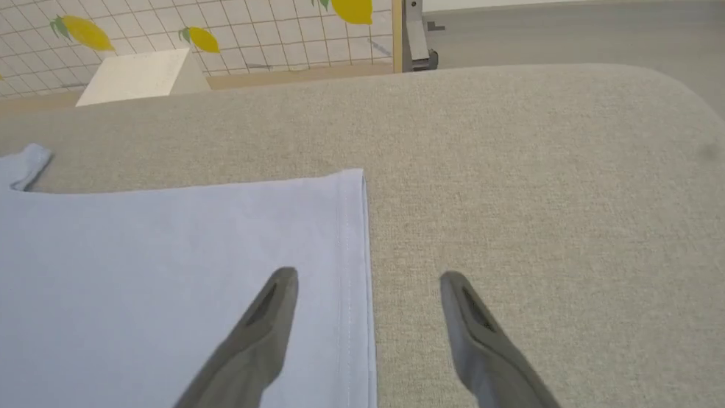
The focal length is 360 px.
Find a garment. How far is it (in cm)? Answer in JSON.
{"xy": [69, 297], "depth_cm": 25.2}
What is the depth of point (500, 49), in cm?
93.1
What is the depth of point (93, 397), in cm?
21.7
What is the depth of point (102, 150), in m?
0.335
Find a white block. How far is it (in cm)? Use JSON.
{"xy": [160, 73], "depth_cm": 78.3}
